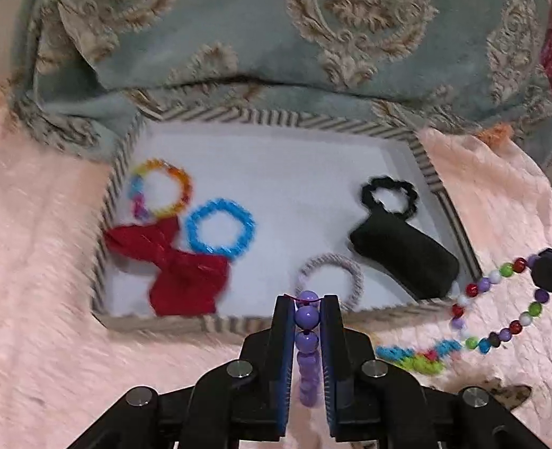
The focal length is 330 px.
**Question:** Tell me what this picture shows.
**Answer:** A black gripper holds a string of purple beads in front of a white tray with a striped rim that contains bracelets, hair ties and a red bow.

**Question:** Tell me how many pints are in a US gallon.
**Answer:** There are 8 pints in a US gallon.

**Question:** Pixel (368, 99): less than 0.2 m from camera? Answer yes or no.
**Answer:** no

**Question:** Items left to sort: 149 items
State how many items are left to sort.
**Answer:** 149 items

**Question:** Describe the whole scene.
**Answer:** A white tray with a striped rim sits on a pale pink cloth, with a patterned teal fabric behind it. Inside are a red bow, colourful bracelets, hair ties and a black object. A black gripper in the foreground holds purple beads, and more colourful beads hang at the right.

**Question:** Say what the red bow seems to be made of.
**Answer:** Fabric

